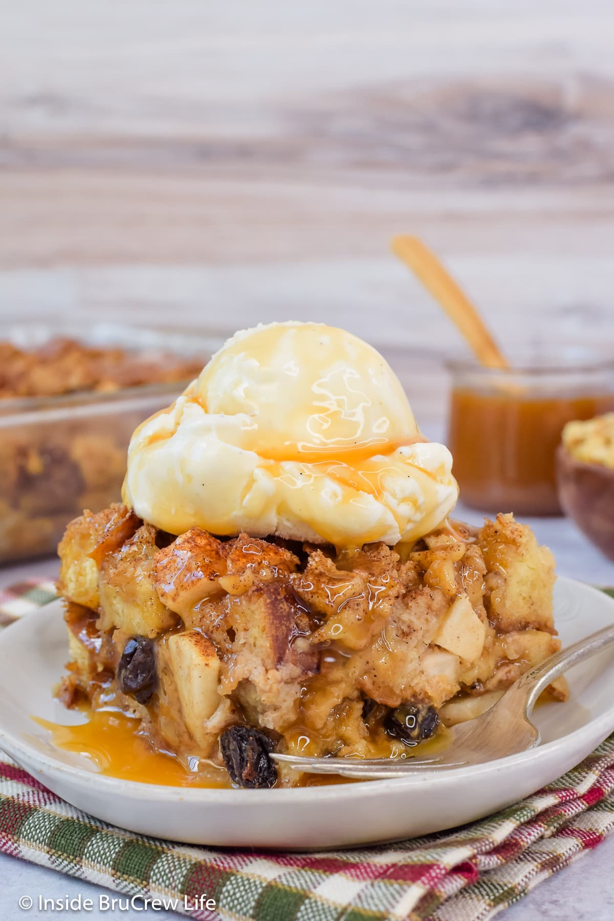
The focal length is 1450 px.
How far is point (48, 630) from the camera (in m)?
0.305
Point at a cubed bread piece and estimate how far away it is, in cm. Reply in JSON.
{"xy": [517, 575], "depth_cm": 27.9}
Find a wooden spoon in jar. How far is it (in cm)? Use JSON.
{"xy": [450, 299], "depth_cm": 44.1}
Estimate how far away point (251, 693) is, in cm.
25.4
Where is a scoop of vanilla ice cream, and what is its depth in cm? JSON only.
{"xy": [292, 446], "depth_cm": 27.1}
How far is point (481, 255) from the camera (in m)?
0.603
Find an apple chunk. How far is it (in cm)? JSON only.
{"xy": [195, 679], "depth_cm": 25.2}
